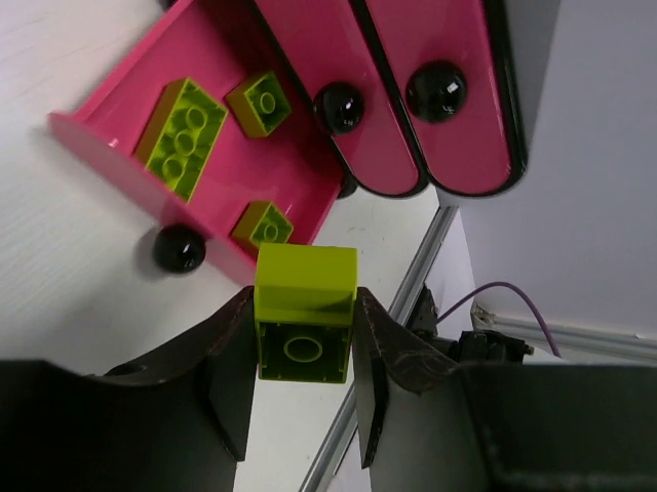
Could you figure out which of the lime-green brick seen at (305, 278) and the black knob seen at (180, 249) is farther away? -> the black knob
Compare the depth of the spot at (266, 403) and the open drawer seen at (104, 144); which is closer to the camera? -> the open drawer seen at (104, 144)
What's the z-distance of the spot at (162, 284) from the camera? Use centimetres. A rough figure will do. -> about 25 centimetres
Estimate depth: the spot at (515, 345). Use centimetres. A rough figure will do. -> about 47 centimetres
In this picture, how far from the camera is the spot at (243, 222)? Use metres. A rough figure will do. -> about 0.28 metres
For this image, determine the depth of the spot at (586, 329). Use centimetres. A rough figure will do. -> about 76 centimetres
